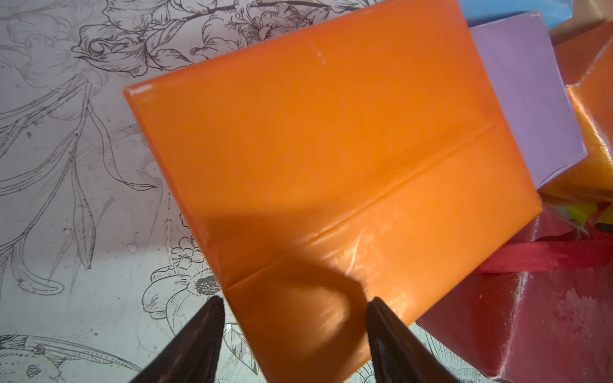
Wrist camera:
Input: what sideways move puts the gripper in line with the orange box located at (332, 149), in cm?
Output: right by 1.6 centimeters
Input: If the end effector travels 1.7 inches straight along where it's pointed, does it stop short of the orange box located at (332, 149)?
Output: no
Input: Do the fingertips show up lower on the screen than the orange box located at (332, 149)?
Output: yes
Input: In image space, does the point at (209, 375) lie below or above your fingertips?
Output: below
